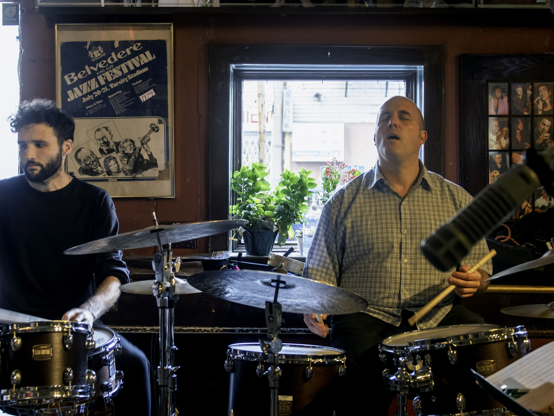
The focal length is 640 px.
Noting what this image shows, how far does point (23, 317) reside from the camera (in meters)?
2.27

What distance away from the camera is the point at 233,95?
3.95 m

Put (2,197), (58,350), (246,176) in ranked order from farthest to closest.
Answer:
(246,176) → (2,197) → (58,350)

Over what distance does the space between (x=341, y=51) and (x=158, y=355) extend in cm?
207

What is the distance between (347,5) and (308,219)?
1.27m

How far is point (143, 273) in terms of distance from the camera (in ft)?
11.2

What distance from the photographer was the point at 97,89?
371cm

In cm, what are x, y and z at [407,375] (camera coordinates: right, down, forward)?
(42, 54, 210)

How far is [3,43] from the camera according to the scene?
3838mm

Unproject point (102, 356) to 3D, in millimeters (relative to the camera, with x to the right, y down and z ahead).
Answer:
(-632, 538, 2262)

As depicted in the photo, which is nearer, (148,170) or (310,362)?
(310,362)

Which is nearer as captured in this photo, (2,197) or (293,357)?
(293,357)

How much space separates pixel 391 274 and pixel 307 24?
5.53 feet

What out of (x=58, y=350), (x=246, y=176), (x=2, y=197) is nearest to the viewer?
(x=58, y=350)

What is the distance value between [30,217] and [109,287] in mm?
573

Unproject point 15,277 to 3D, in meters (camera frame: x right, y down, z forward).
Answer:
(-1.21, 0.32, 2.86)

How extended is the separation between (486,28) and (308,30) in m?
1.05

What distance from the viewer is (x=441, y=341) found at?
218cm

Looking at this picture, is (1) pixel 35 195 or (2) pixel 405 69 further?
(2) pixel 405 69

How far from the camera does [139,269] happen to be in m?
3.42

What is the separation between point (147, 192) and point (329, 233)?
3.97 ft

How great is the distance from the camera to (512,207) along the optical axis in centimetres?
116

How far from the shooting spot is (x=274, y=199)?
3742mm
